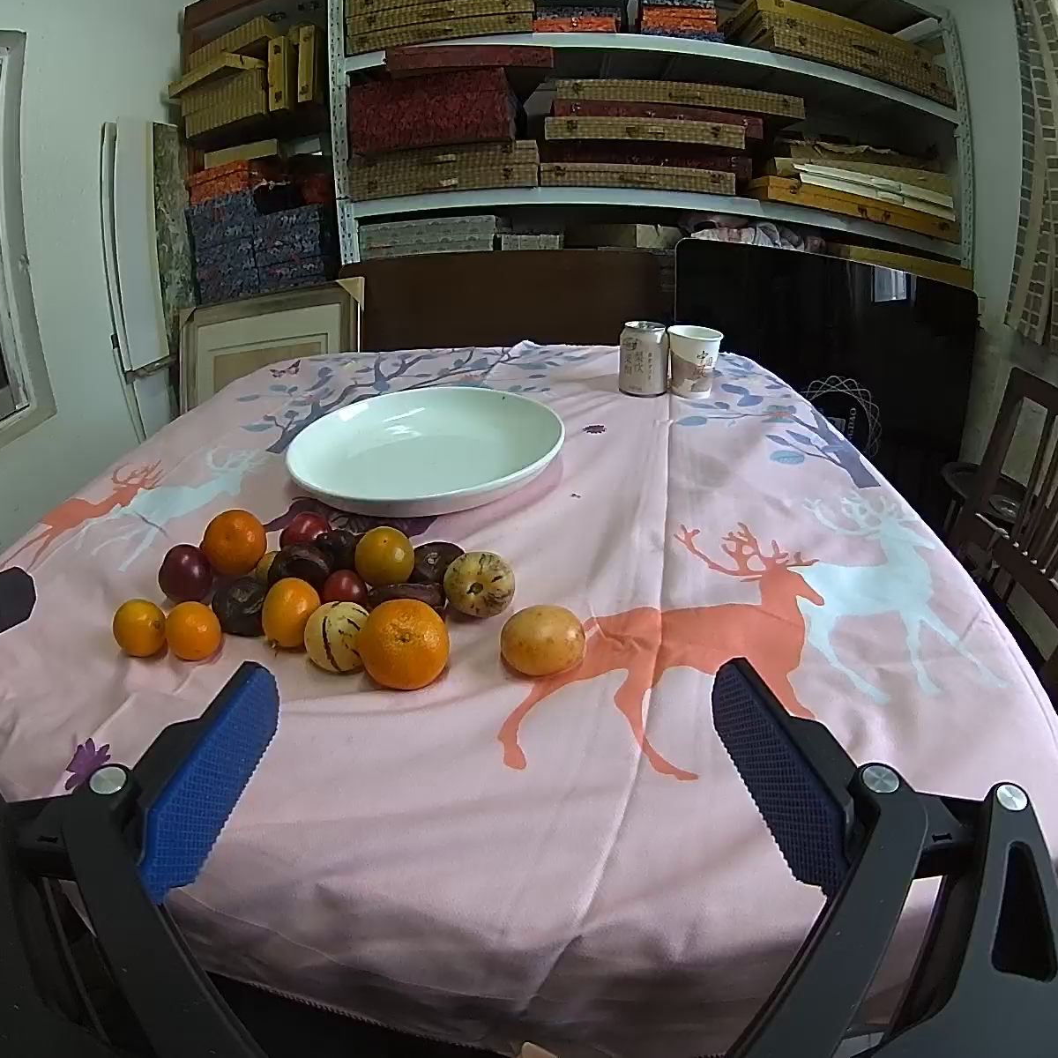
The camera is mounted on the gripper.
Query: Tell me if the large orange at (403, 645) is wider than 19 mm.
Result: yes
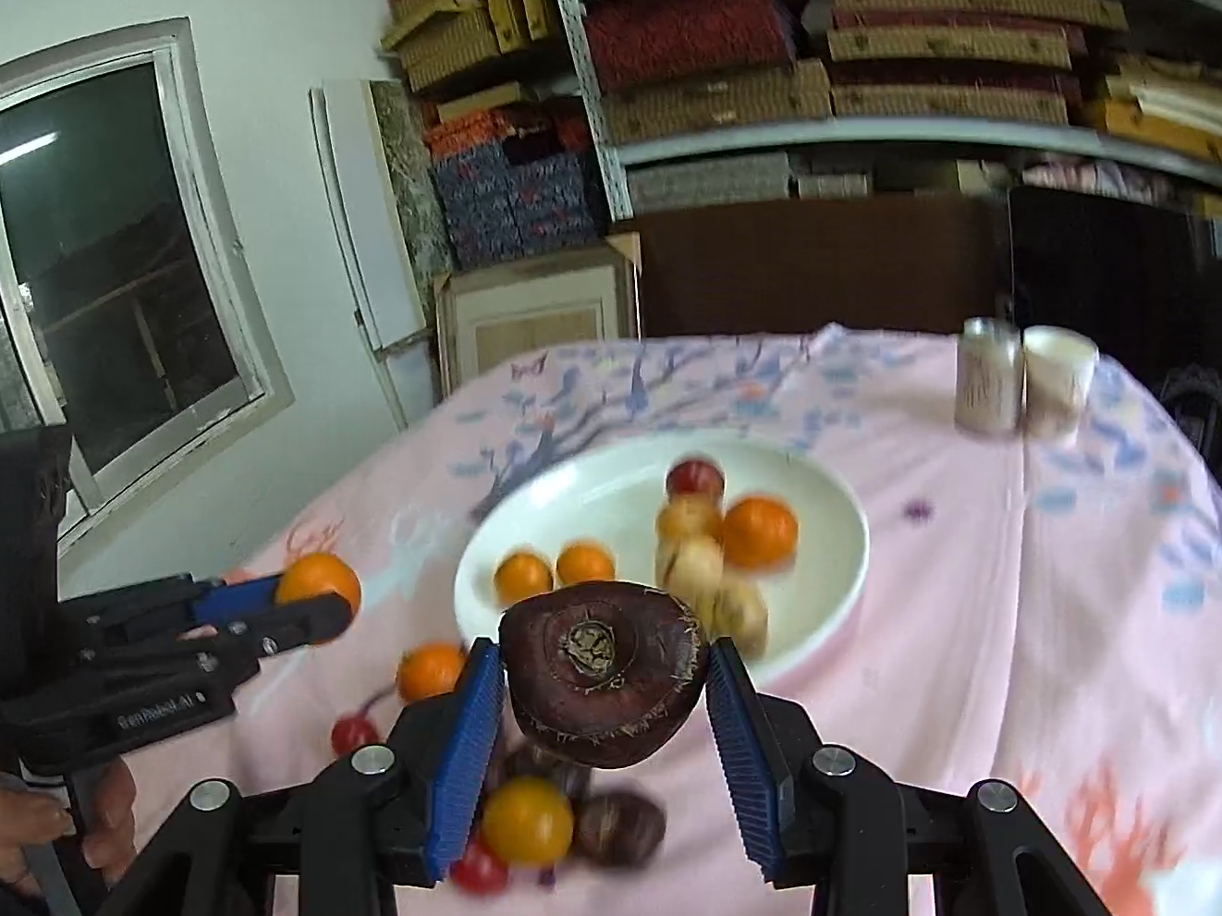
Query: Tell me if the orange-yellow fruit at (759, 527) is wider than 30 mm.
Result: yes
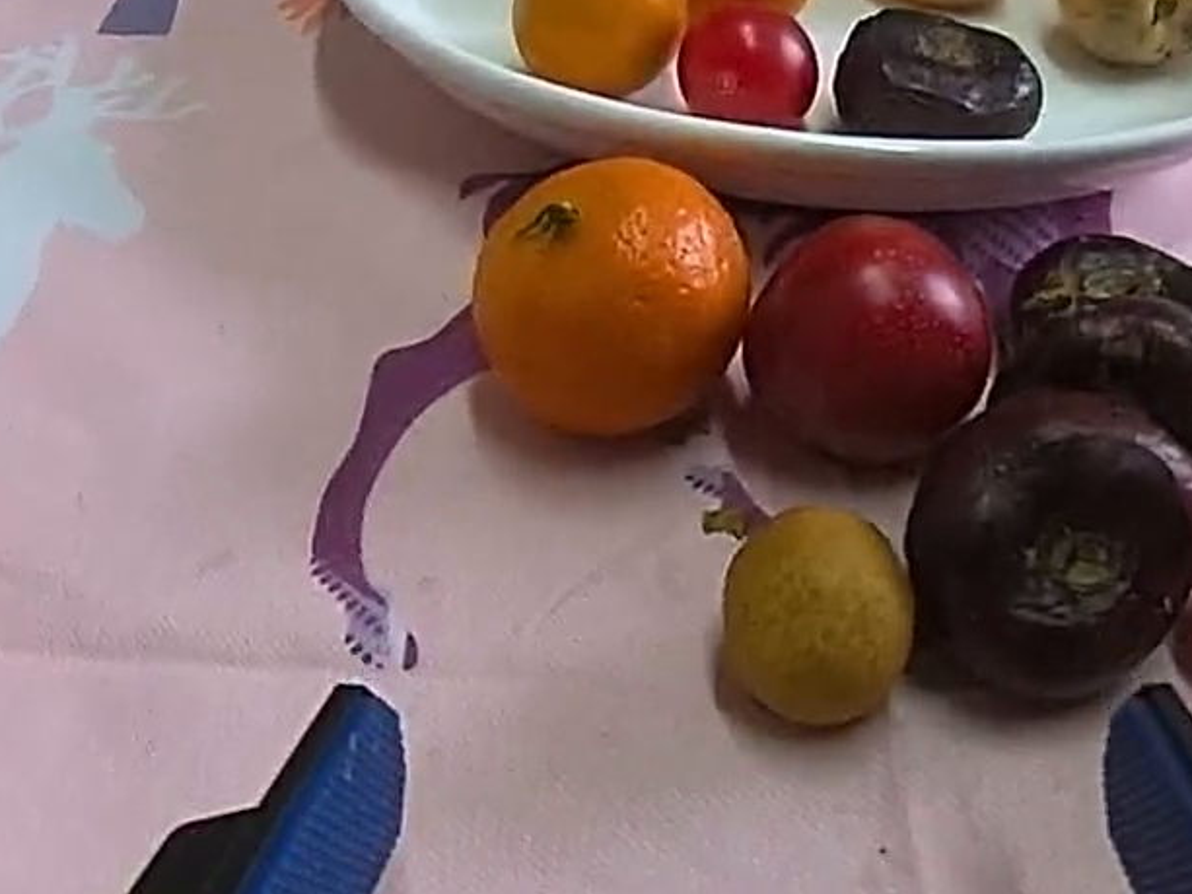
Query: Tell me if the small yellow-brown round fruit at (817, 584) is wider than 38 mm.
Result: no
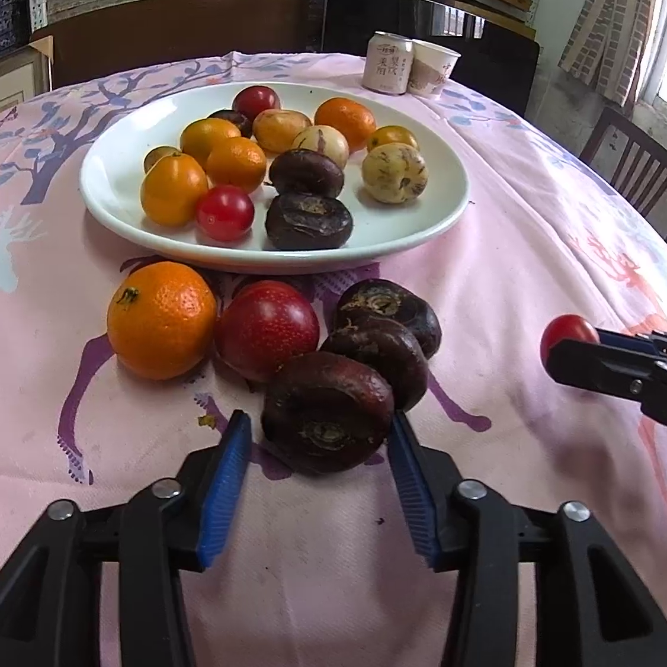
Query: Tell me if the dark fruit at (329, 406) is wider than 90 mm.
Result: no
